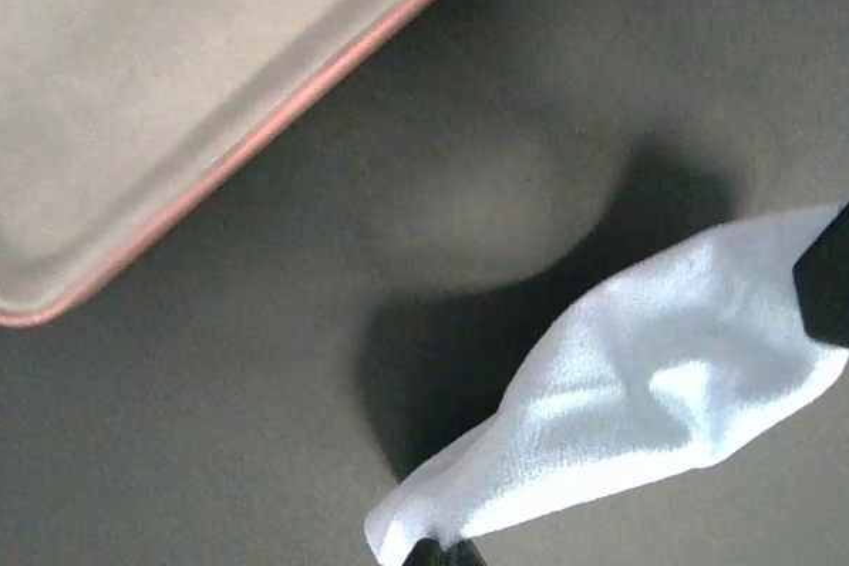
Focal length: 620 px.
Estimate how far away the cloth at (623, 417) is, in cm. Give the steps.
Actual span ≈ 4.0 cm
Endpoints: (569, 308), (655, 480)
Span in the image = √((655 - 569)² + (480 - 308)²) = 192 px
Depth = focal length × actual span / span in the image = 620 × 4.0 / 192 = 12.9 cm
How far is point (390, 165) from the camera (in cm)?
13.6
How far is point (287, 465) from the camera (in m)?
0.15
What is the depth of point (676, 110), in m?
0.14
